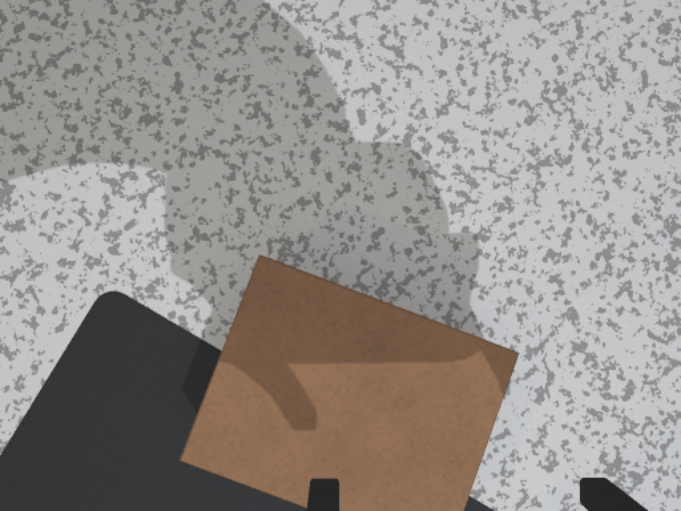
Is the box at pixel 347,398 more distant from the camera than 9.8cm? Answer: yes
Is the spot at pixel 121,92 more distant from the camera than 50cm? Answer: no
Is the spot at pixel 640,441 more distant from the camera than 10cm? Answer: yes
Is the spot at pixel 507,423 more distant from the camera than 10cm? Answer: yes
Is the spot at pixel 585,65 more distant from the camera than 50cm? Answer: no
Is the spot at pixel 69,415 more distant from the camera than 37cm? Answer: no
